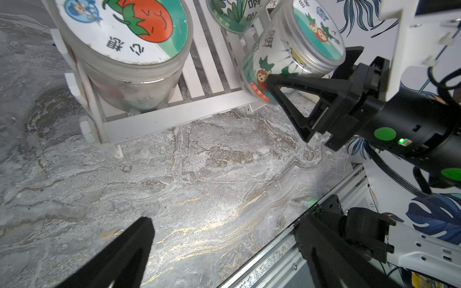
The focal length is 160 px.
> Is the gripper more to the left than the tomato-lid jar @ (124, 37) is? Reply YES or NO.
NO.
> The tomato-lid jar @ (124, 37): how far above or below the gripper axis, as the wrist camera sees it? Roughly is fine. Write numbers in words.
Up: ninety-four millimetres.
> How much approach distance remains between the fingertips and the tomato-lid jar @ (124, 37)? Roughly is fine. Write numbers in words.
Fifty-four millimetres.
